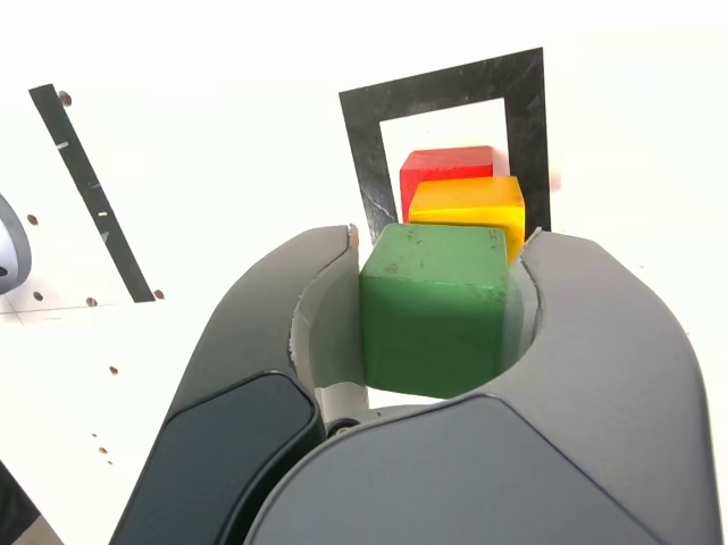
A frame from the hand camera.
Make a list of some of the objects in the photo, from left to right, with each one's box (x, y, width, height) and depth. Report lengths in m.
- red cube: [400, 146, 93, 77], 0.195 m
- yellow cube: [409, 176, 117, 86], 0.157 m

